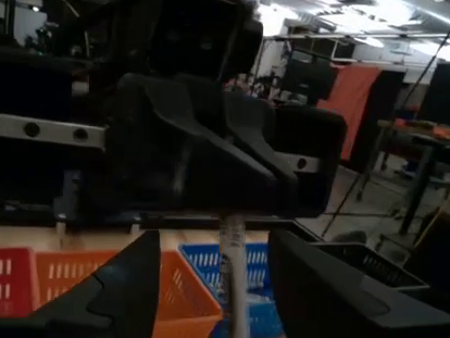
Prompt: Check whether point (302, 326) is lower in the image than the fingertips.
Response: yes

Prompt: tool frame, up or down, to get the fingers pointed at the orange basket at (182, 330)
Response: down

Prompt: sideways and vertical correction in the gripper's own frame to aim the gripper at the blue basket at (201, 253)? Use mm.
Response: right 15; down 168

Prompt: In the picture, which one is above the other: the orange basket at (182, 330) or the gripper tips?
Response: the gripper tips

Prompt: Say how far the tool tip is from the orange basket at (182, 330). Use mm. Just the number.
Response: 206

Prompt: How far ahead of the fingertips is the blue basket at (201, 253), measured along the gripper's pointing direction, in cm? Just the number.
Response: 26.4

